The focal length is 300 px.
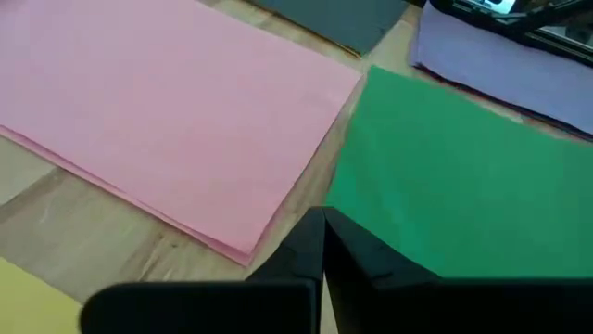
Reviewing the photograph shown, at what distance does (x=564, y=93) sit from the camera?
39.1 centimetres

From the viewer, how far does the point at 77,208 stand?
156 mm

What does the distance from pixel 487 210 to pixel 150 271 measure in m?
0.228

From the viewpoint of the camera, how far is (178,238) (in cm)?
15.8

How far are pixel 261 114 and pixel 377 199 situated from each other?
108 mm

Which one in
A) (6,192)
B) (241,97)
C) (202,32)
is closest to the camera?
(6,192)

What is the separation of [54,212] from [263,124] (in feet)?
0.447

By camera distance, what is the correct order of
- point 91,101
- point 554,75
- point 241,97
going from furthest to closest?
point 554,75, point 241,97, point 91,101

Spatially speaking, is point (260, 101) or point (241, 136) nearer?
point (241, 136)

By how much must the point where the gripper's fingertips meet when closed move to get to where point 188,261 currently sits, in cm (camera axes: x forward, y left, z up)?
(4.3, 6.6, -2.7)

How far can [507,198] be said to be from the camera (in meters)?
0.235

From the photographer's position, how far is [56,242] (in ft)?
0.469

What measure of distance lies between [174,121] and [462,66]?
13.81 inches

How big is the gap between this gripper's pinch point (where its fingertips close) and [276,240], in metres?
0.068

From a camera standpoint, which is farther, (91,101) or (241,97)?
(241,97)

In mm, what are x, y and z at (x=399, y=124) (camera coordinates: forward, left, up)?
(263, -89, 40)

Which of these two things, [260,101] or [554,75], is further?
[554,75]

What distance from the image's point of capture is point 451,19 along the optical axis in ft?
1.560

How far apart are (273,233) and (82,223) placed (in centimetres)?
9.8

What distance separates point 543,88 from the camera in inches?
15.16

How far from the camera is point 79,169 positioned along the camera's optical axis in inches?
6.67

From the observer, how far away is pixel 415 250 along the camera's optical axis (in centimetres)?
18.5

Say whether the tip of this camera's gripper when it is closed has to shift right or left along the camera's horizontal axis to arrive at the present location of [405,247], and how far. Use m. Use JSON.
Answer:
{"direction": "right", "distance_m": 0.056}

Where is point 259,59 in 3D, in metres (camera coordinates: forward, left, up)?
(0.283, 0.037, 0.104)

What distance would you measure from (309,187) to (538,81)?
0.394 metres

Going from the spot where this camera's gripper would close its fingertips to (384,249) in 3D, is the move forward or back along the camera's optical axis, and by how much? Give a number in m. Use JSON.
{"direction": "back", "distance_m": 0.036}

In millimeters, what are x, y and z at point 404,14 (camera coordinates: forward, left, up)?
(456, -162, 238)
